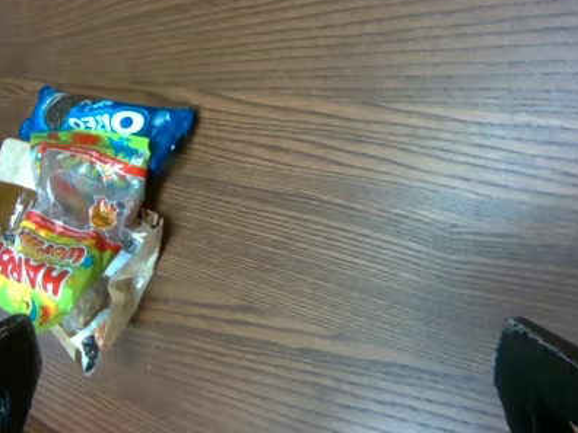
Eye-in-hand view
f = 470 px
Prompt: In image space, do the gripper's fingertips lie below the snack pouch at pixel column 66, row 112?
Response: yes

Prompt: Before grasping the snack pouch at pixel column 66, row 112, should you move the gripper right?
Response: no

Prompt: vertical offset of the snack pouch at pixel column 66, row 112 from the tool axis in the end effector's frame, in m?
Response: down: 0.060

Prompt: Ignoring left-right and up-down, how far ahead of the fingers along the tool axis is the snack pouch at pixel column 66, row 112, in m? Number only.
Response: 0.335

